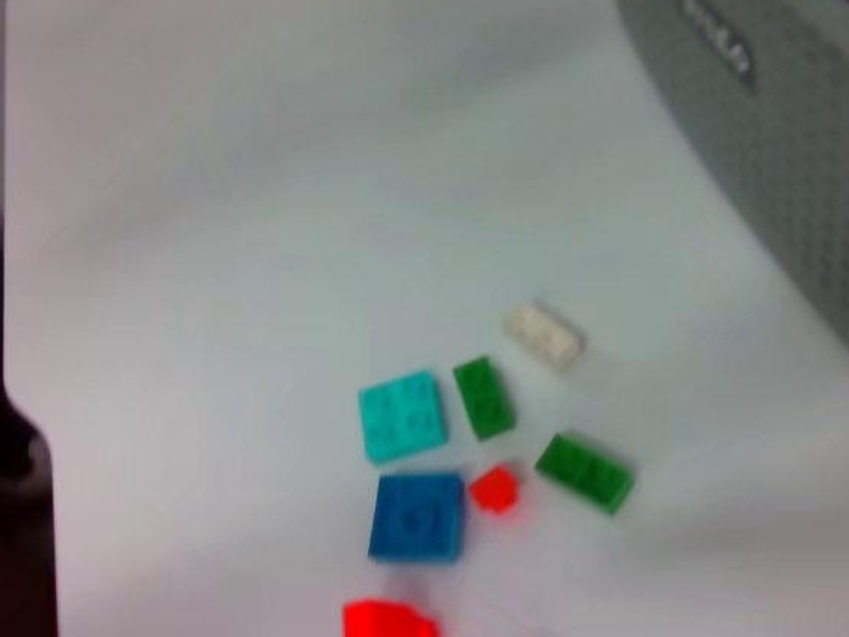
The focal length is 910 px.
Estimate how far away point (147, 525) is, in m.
0.377
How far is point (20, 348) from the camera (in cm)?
45.8
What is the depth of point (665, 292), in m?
0.371
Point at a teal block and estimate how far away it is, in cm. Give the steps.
Position in the image: (403, 424)
Opposite edges: (363, 429), (440, 405)
Size in the image = √((440 - 363)² + (429 - 405)²) = 81 px
True size ≈ 3.2 cm
Depth = focal length · true size / size in the image = 910 · 3.2 / 81 = 36.0 cm
